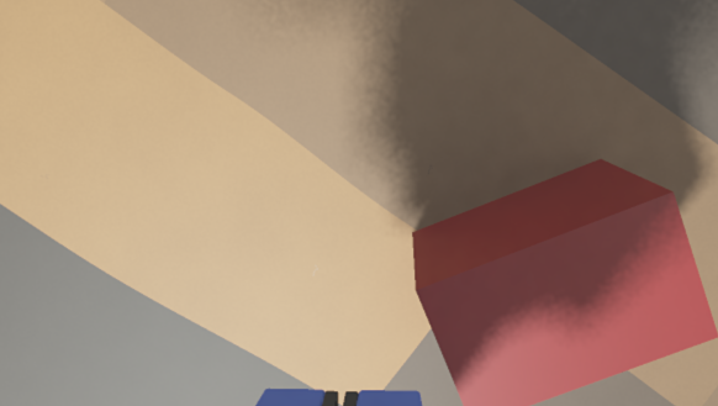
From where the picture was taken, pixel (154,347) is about 0.168 meters away.
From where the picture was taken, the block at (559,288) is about 0.114 meters away.
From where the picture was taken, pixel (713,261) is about 0.155 meters away.
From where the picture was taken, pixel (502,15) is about 0.147 meters away.
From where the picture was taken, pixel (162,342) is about 0.167 meters away.
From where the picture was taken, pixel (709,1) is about 0.144 meters away.
